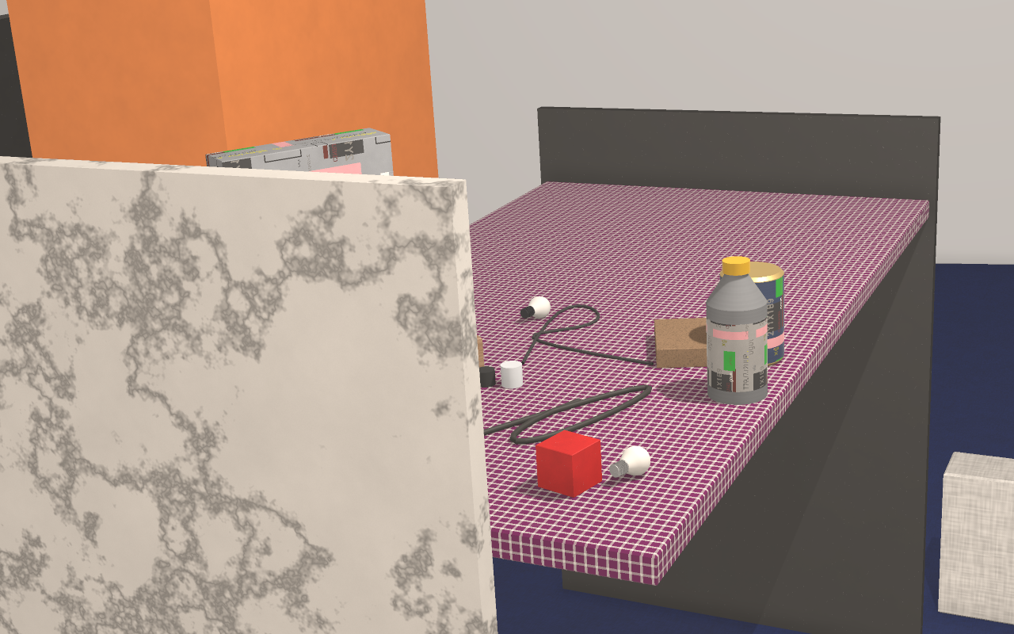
Give me the depth of the cap at pixel (487, 376).
[A] 0.83m
[B] 1.67m
[C] 3.36m
Answer:
[B] 1.67m
nearer the camera? the spot at pixel (649, 544) or the spot at pixel (276, 163)
[A] the spot at pixel (649, 544)
[B] the spot at pixel (276, 163)
Answer:
[A] the spot at pixel (649, 544)
What's the camera's distance to the bulb at pixel (631, 462)?
[A] 0.95m
[B] 1.40m
[C] 0.64m
Answer:
[B] 1.40m
Please tell me the depth of the spot at pixel (646, 404) as seen from the camera.
[A] 1.59m
[B] 1.09m
Answer:
[A] 1.59m
The spot at pixel (611, 227) — depth?
[A] 3.60m
[B] 0.96m
[C] 1.49m
[D] 2.32m
Answer:
[D] 2.32m
